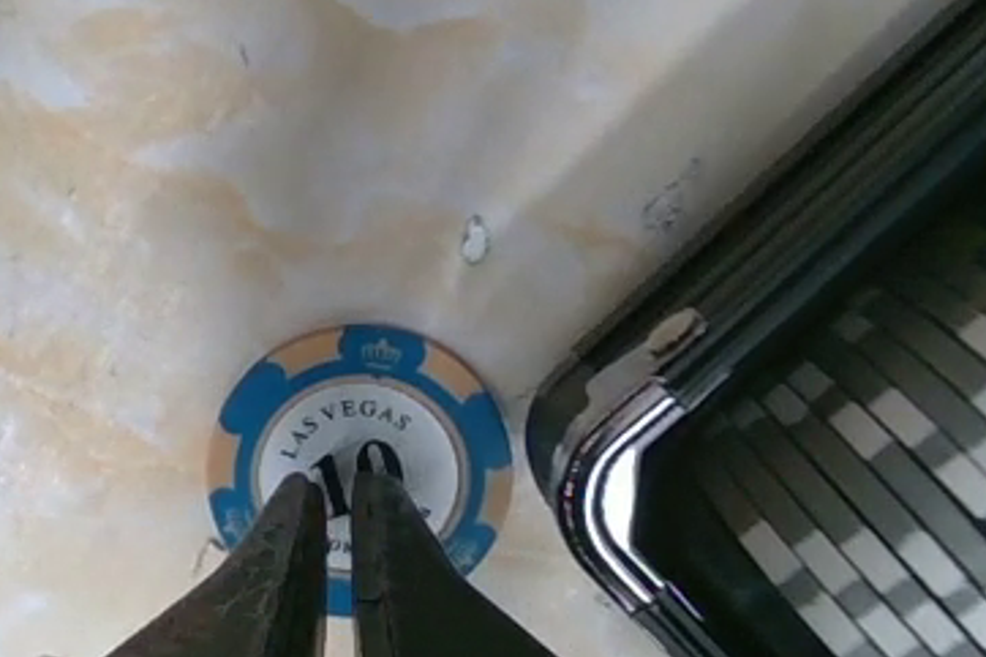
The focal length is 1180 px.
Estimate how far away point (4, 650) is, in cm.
16.1
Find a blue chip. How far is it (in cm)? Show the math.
Pixel: (360, 399)
Opposite edges: (213, 515), (498, 413)
Apparent size = √((498 - 213)² + (515 - 413)²) = 303 px
Physical size ≈ 4.0 cm
Depth = focal length × physical size / apparent size = 1180 × 4.0 / 303 = 15.6 cm
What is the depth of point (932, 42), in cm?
12.9
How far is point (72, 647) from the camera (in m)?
0.16
